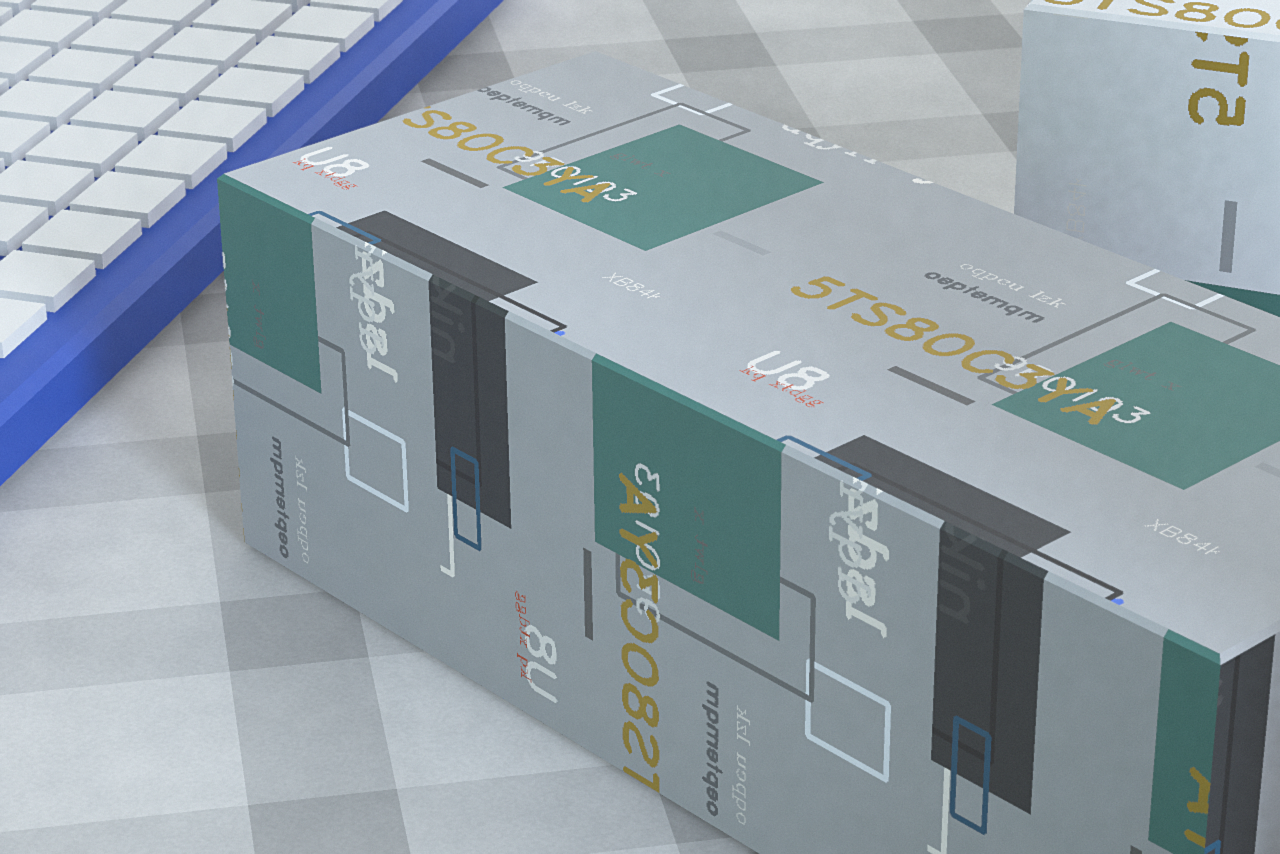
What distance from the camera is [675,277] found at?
0.456 metres

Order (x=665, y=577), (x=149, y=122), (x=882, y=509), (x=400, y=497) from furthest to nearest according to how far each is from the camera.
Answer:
(x=149, y=122) → (x=400, y=497) → (x=665, y=577) → (x=882, y=509)

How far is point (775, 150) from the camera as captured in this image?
0.497 meters

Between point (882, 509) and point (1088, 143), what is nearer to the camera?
point (882, 509)

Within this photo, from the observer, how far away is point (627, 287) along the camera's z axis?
45.3 centimetres

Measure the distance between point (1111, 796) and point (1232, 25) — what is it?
0.488 feet

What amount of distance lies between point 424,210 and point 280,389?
0.040 meters

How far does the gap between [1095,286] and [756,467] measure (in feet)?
0.216

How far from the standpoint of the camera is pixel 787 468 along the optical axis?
41.1 cm

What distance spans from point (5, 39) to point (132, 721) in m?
0.248

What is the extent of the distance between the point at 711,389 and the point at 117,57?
0.280m

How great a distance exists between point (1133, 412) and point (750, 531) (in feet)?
0.170

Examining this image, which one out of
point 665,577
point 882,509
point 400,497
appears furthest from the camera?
point 400,497

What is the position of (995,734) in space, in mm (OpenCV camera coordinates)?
(44, 38, 397)

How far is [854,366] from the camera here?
1.412ft

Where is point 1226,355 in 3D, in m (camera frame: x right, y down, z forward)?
(0.078, -0.010, 0.432)

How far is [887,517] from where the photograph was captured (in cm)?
39.9

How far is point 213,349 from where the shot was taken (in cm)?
58.5

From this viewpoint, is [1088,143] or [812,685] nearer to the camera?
[812,685]

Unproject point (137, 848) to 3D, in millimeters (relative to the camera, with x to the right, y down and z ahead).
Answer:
(-69, 58, 446)

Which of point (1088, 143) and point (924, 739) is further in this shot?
point (1088, 143)

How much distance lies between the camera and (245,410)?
50.7cm

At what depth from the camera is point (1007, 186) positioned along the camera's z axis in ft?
2.125
